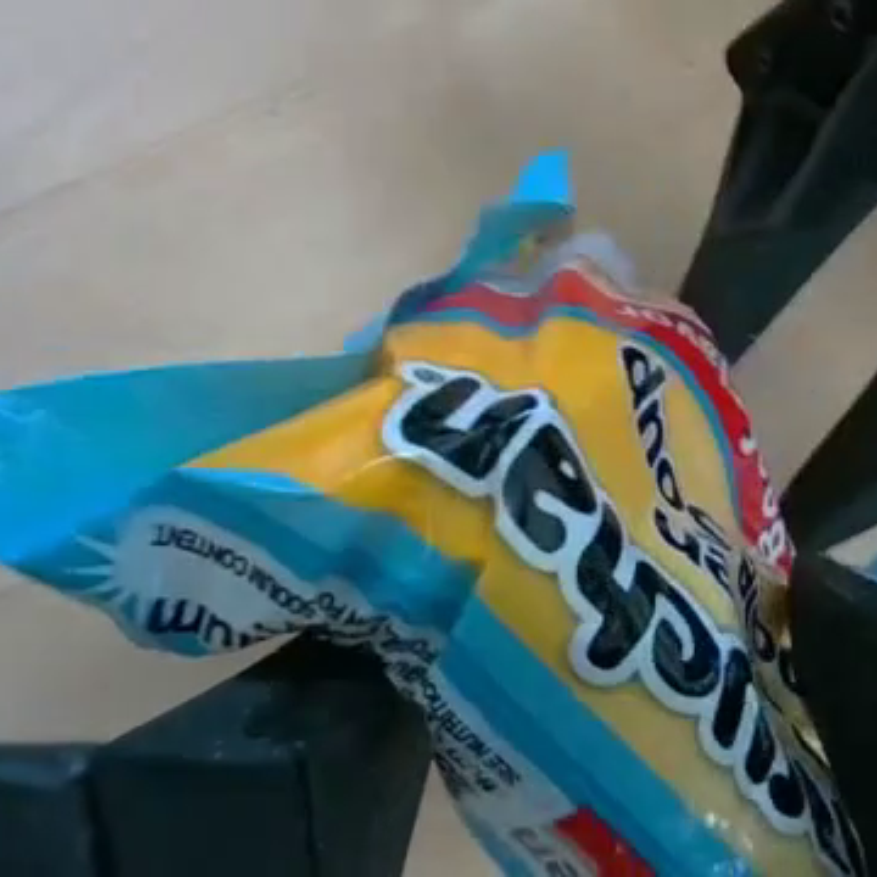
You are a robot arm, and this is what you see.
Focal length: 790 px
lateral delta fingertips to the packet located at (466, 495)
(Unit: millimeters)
17 millimetres to the left, roughly.
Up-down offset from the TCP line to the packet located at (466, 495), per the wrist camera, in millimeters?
26 millimetres up in the wrist view.
